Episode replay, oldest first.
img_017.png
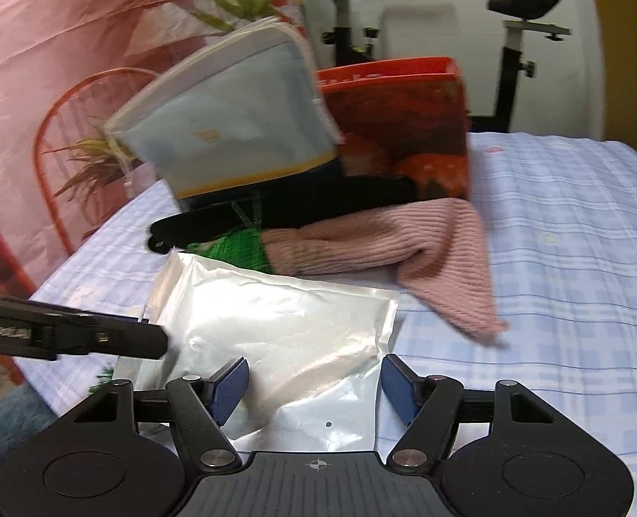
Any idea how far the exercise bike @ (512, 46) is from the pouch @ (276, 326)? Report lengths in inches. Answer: Approximately 39.9 inches
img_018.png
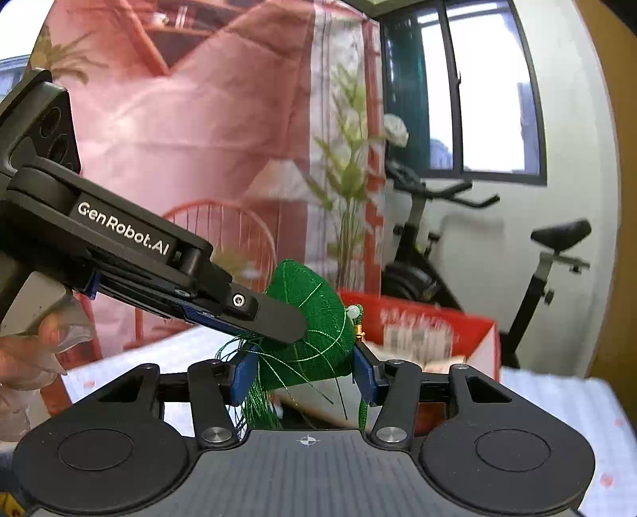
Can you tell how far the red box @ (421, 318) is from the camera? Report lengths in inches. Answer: Approximately 19.4 inches
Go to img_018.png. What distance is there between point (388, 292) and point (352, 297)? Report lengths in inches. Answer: Approximately 31.1 inches
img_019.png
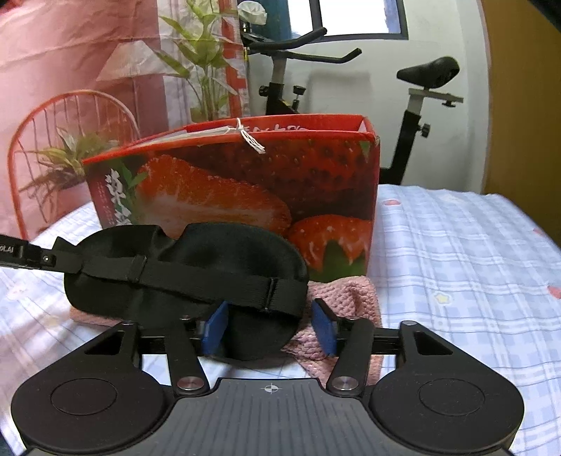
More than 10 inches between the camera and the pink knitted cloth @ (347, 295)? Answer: Nope
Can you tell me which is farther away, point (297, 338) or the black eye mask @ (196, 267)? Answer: The black eye mask @ (196, 267)
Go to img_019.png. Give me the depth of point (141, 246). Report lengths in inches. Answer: Approximately 7.6 inches
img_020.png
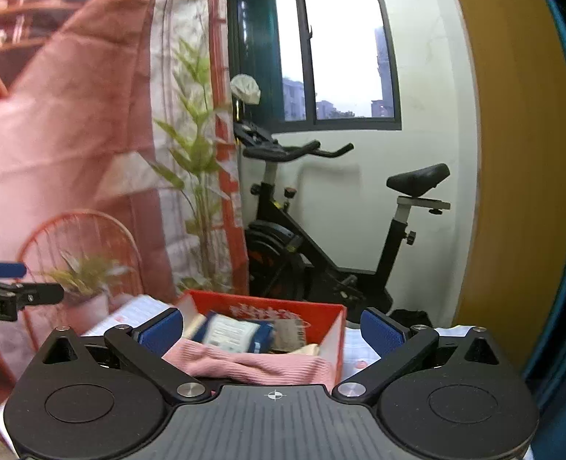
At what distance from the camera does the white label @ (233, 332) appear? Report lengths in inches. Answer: Approximately 16.9 inches
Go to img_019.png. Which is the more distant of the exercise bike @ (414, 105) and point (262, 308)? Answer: The exercise bike @ (414, 105)
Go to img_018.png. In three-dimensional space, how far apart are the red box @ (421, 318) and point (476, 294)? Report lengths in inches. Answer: Approximately 38.0 inches
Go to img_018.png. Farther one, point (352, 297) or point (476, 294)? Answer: Point (476, 294)
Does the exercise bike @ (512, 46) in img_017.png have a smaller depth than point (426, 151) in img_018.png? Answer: Yep
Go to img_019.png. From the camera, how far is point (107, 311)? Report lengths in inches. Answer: Approximately 6.8 inches
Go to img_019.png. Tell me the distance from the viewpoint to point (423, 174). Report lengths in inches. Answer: Approximately 41.4 inches
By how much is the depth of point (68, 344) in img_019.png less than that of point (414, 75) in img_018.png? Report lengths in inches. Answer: 52.7 inches
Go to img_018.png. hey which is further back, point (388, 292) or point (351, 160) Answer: Point (388, 292)
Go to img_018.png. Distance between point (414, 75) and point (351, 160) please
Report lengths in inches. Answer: Approximately 46.0 inches
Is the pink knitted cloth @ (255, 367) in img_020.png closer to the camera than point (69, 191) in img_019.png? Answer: Yep
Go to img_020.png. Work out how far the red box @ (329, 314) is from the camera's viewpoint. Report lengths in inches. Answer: Approximately 18.0 inches
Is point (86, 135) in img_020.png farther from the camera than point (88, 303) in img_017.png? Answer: Yep
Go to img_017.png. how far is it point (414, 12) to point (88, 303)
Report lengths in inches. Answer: Approximately 55.2 inches
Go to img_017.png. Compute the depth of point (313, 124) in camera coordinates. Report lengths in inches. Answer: Approximately 7.5 inches
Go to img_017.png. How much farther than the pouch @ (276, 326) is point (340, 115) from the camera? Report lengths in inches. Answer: Approximately 2.8 inches
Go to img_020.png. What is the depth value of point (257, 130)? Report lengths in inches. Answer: Approximately 48.6 inches
